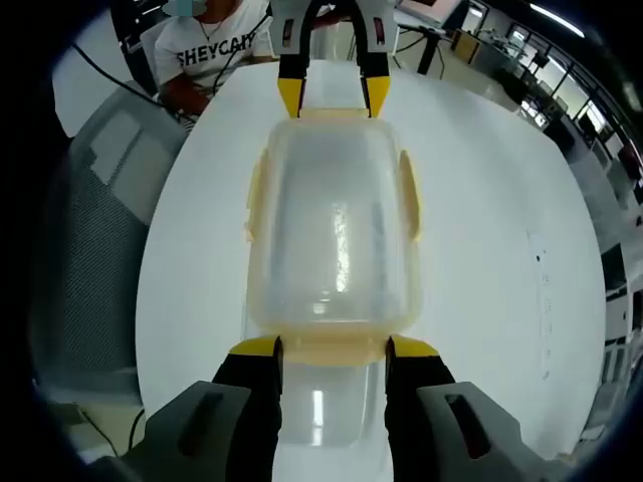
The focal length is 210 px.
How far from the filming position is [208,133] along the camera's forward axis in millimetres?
274

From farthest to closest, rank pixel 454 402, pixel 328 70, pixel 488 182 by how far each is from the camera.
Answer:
pixel 328 70 → pixel 488 182 → pixel 454 402

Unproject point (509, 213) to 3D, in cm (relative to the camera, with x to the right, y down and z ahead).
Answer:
(28.9, -5.0, 24.9)

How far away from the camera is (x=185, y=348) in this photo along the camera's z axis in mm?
170

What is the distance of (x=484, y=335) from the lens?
7.38 inches

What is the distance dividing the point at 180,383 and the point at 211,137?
0.347 meters

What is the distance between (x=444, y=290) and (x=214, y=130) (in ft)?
1.317

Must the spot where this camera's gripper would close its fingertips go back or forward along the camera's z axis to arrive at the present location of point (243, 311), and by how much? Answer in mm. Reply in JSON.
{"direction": "forward", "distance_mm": 62}

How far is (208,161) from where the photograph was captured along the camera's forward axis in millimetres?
252

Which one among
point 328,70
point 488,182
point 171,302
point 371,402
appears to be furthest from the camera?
point 328,70

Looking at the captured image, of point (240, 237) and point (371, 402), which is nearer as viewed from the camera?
point (371, 402)

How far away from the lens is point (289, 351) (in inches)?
4.45

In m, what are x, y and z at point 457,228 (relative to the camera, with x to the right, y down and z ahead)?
(0.159, -0.020, 0.232)

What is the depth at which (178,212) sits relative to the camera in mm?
223

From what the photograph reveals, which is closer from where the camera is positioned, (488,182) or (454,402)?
(454,402)

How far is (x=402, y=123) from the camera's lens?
0.294m

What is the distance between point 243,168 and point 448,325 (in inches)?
12.12

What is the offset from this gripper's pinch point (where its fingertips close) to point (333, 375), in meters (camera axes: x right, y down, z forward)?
(-0.008, 0.067, 0.046)

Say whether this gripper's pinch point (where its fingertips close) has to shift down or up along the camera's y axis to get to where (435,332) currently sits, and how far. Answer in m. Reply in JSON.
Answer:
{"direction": "down", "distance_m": 0.037}

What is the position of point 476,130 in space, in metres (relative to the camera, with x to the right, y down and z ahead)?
(0.305, -0.239, 0.318)

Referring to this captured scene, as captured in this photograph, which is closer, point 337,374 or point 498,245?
point 337,374

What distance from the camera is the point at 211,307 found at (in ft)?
0.618

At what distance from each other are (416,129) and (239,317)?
0.363 meters

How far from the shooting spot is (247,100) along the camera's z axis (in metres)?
0.305

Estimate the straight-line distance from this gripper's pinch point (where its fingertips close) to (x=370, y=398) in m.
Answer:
0.106

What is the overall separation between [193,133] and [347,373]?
416mm
